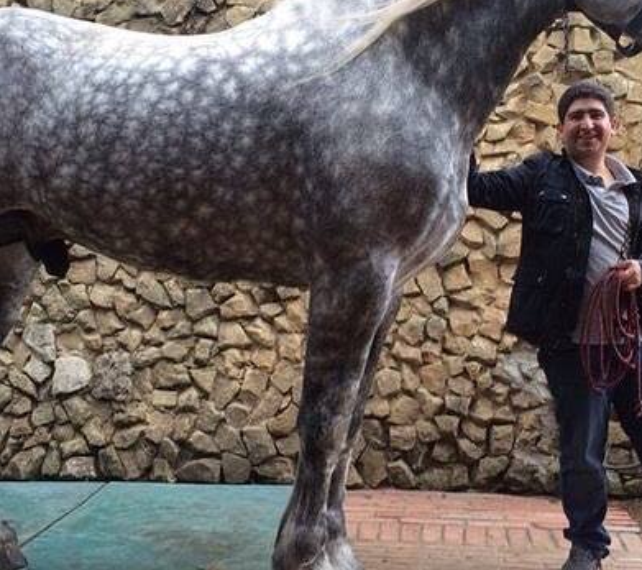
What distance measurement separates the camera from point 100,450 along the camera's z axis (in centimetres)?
532

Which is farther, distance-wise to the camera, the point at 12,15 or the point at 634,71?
the point at 634,71

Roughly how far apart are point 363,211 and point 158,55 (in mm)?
813

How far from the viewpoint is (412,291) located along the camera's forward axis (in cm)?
529

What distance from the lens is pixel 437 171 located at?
116 inches

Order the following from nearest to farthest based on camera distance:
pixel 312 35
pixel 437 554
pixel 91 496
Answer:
pixel 312 35 → pixel 437 554 → pixel 91 496

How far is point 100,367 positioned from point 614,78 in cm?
289

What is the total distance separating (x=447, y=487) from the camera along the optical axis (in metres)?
5.30

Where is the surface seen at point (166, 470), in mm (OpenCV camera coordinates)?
(-761, 913, 5298)

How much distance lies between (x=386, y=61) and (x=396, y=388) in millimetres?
2597

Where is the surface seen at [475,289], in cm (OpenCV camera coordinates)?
(75, 2, 528)

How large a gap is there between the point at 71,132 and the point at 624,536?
9.36 ft

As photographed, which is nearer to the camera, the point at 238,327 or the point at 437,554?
the point at 437,554

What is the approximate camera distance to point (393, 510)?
4.89 m

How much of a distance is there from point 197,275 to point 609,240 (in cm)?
145

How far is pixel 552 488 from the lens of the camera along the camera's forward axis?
5.24 m

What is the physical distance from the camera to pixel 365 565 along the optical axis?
3902 mm

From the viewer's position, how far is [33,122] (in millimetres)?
3162

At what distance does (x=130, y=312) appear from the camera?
17.5 feet

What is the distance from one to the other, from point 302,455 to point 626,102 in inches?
118

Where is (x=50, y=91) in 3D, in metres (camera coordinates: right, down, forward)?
(-0.81, -0.58, 3.17)

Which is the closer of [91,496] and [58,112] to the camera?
[58,112]

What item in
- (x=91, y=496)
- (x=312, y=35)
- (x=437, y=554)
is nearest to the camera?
(x=312, y=35)
